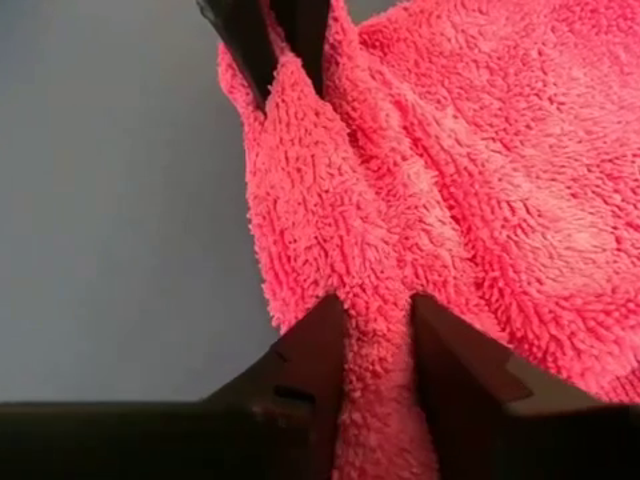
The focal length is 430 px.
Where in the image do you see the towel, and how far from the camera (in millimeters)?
(544, 188), 128 millimeters

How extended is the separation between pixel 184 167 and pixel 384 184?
0.058 metres

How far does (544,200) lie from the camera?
0.125 metres

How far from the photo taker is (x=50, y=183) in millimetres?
130

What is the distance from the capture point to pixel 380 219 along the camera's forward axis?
0.112 meters

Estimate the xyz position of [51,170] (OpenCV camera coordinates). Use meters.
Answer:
(-0.081, -0.021, 0.132)

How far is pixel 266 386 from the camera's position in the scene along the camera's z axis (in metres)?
0.062

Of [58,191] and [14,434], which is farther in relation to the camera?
[58,191]

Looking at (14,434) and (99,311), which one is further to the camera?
(99,311)

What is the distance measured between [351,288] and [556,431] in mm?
57

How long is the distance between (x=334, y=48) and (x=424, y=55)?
1.35 inches

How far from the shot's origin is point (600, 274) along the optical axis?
0.113 metres

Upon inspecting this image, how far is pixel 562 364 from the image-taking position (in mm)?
99

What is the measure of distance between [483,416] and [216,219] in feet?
0.277

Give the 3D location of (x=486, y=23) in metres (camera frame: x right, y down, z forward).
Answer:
(0.061, -0.079, 0.154)

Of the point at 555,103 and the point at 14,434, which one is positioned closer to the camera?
the point at 14,434

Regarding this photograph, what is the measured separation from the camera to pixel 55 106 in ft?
0.455

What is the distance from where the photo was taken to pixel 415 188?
0.392 feet
